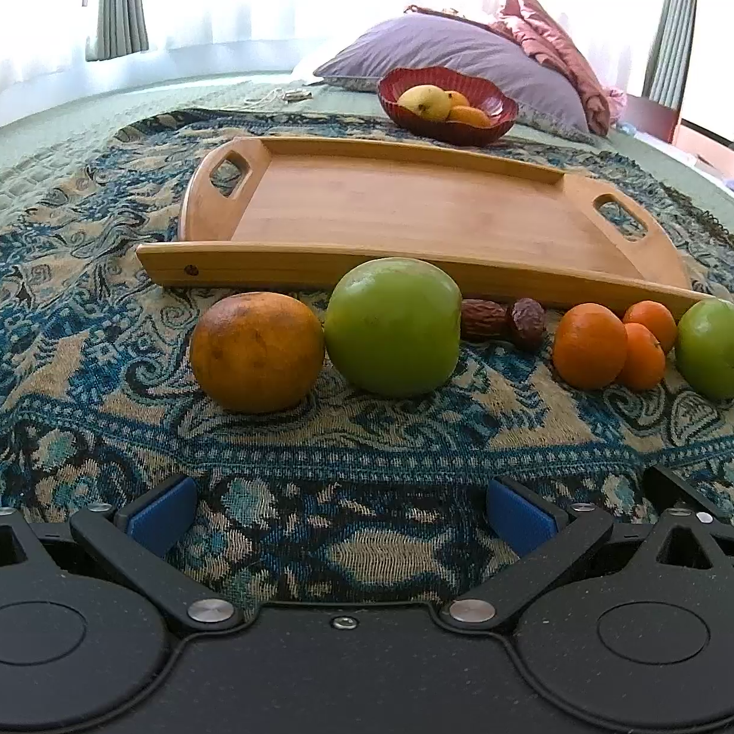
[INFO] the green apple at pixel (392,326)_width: 5 centimetres
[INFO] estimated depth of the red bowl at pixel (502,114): 57 centimetres
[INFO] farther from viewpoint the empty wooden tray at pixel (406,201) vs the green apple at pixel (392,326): The empty wooden tray
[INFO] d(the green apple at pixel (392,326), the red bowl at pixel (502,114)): 61 centimetres
